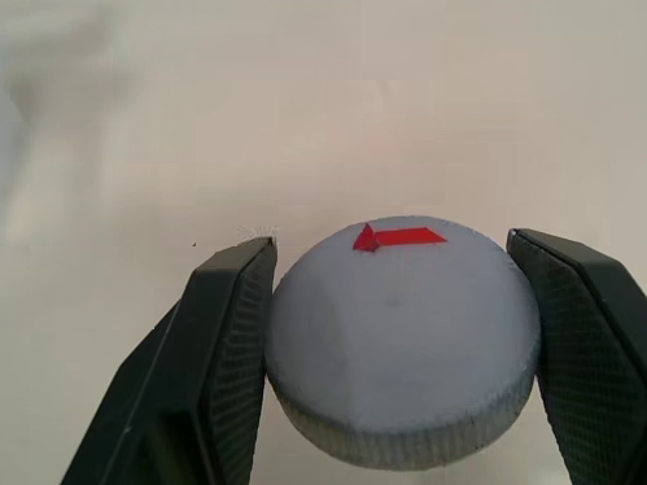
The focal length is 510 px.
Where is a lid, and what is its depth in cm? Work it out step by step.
Pixel: (401, 337)
Endpoints: (267, 343), (540, 343)
Size in the image = 540 - 267 = 273 px
Actual size ≈ 4.4 cm
Depth = focal length × actual size / size in the image = 510 × 4.4 / 273 = 8.2 cm
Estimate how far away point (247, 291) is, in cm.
7.6
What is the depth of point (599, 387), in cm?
6.5
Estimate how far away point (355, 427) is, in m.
0.070
